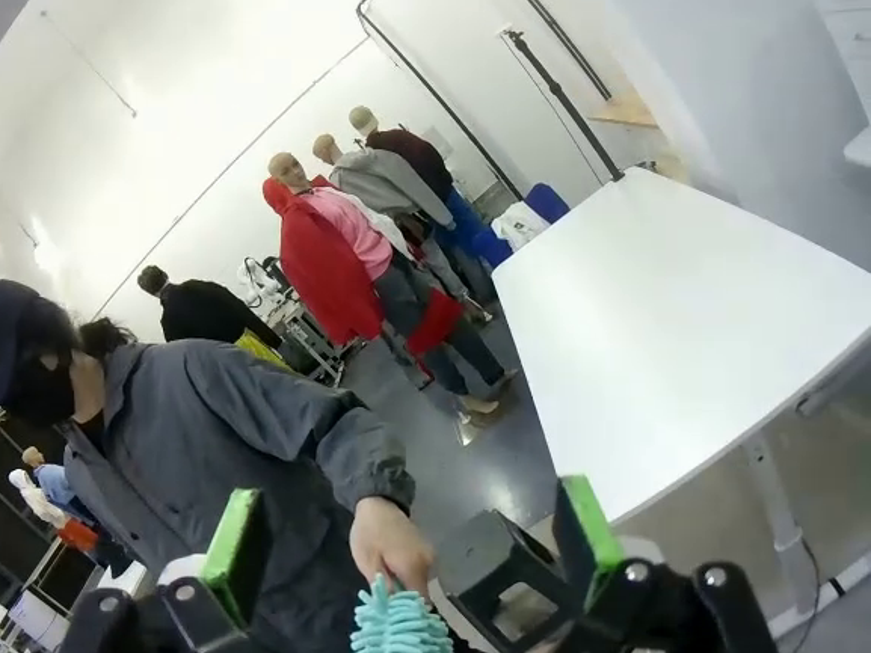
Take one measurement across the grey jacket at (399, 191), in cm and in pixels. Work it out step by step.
Actual size: about 78.8 cm
Opposite edges: (343, 155), (449, 224)
Size in pixels = sqrt((449 - 343)^2 + (224 - 155)^2) = 126 px
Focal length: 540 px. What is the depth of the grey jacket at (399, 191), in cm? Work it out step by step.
Distance from the camera = focal length * actual size / size in pixels = 540 * 78.8 / 126 = 337.7 cm
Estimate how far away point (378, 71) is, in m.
3.782
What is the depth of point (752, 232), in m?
0.852
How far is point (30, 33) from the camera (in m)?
3.497
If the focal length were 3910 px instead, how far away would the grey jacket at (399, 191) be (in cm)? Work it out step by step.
Distance from the camera = focal length * actual size / size in pixels = 3910 * 78.8 / 126 = 2445.3 cm
